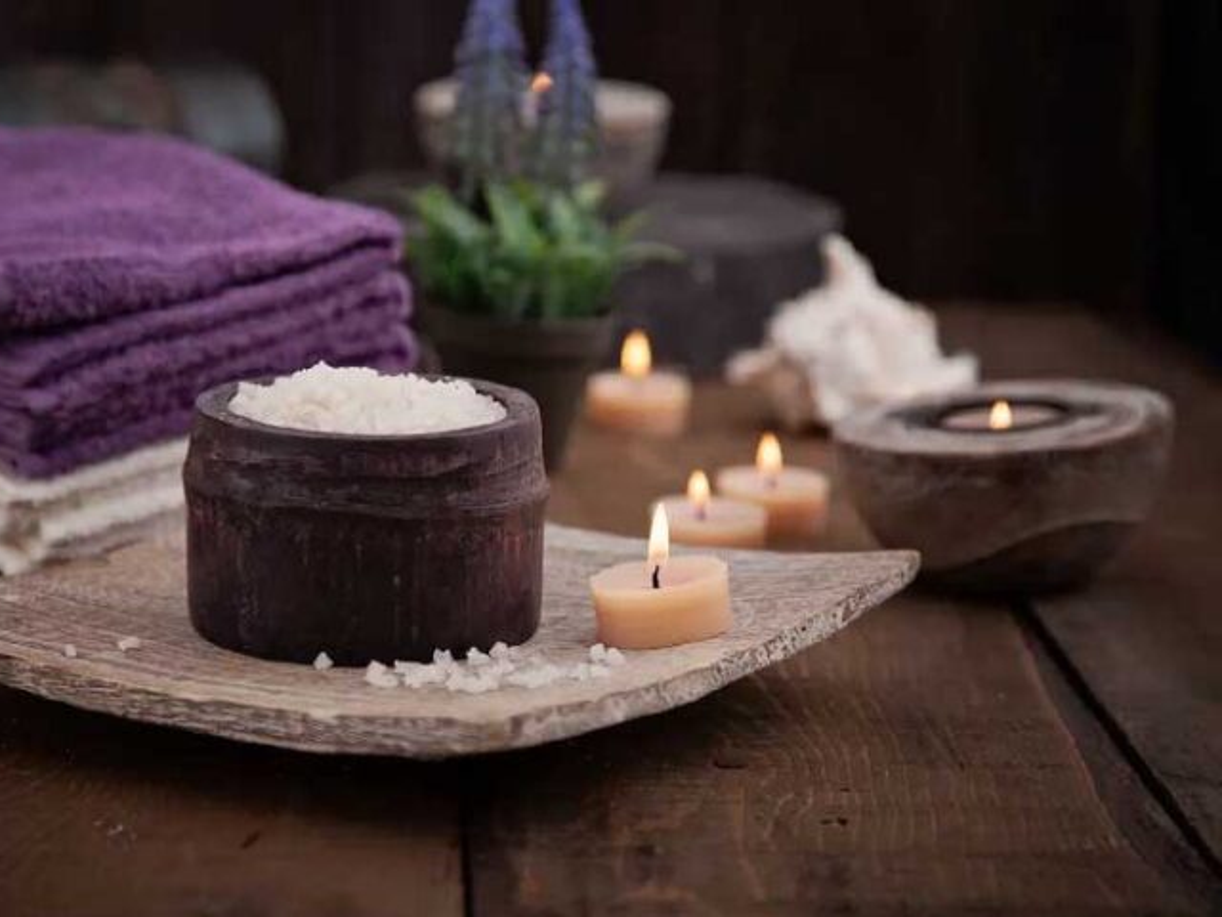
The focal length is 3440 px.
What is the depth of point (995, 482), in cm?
112.6
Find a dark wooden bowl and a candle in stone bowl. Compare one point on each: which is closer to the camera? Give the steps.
Dark wooden bowl: at (363, 535), depth ≈ 97.6 cm
Candle in stone bowl: at (1007, 480), depth ≈ 112.5 cm
Depths: 97.6 < 112.5
Closer to the camera: dark wooden bowl
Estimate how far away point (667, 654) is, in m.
0.981
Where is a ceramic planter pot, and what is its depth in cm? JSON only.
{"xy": [526, 362], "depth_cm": 129.0}
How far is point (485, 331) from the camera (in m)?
1.289
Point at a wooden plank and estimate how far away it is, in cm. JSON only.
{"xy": [337, 702], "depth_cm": 93.7}
